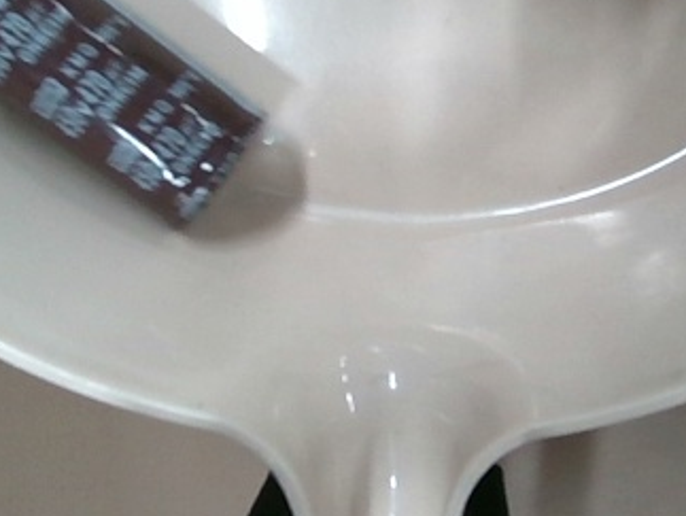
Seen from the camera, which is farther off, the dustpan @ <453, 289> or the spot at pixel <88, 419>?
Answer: spot at pixel <88, 419>
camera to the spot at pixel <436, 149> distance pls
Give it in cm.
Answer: 17.8
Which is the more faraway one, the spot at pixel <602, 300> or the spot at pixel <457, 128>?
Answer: spot at pixel <457, 128>
